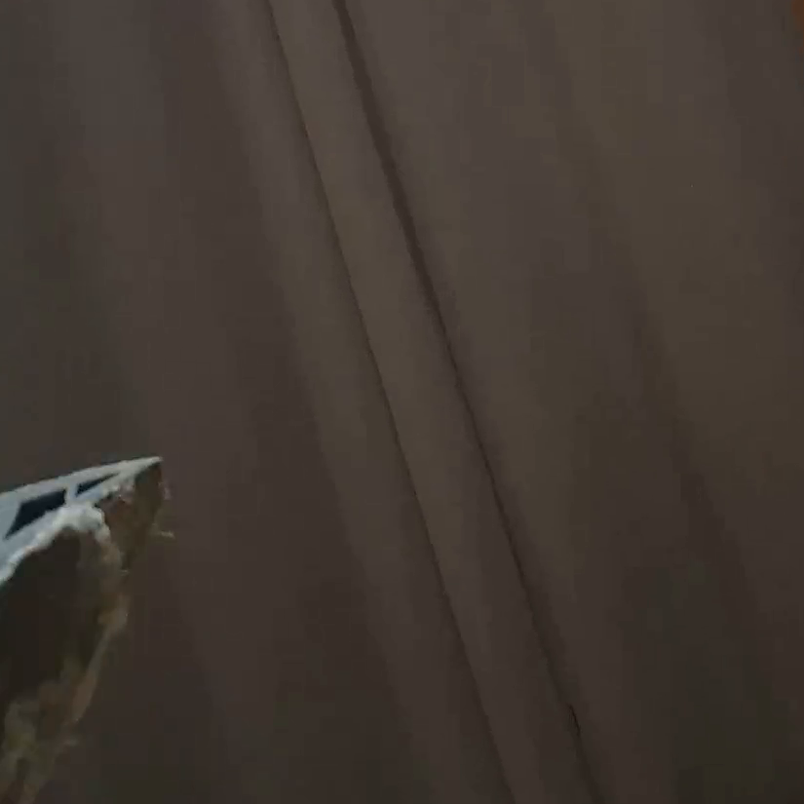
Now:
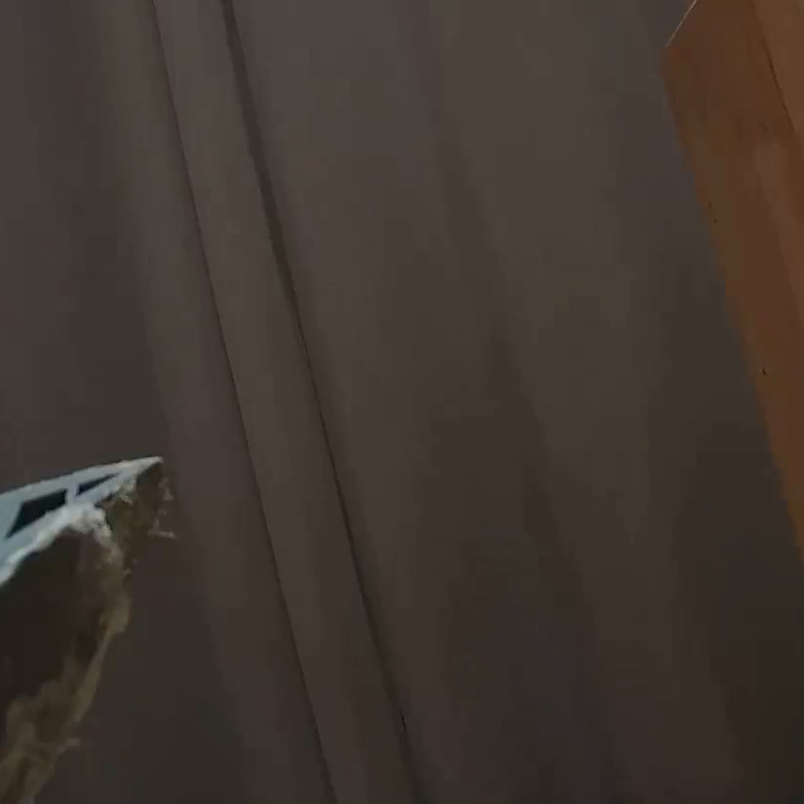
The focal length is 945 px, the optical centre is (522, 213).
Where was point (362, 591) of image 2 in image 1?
[522, 582]
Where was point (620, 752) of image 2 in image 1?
[796, 735]
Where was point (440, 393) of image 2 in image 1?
[584, 380]
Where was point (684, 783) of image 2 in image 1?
out of view
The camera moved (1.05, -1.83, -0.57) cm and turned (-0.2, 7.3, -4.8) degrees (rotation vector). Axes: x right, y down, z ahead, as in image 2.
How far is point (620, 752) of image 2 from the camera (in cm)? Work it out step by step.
In image 1: (796, 735)
Lens distortion: too large to triangulate
Depth ≈ 86.4 cm
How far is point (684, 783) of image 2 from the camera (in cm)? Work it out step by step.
In image 1: out of view, so can't triangulate
Depth ≈ 85.6 cm
